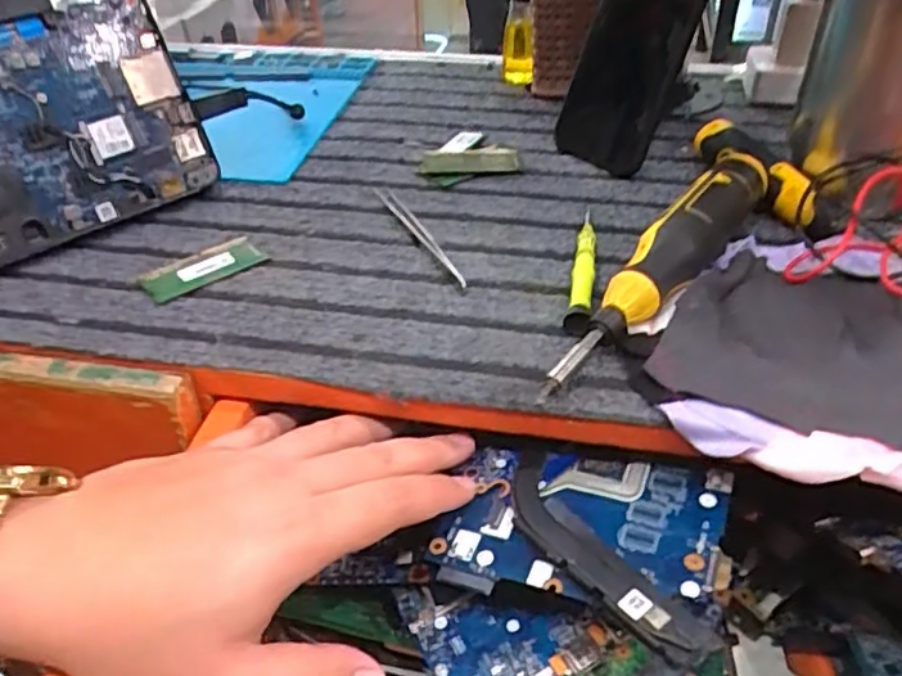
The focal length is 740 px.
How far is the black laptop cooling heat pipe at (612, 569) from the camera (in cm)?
31.0
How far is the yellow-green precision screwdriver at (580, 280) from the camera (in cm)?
40.2
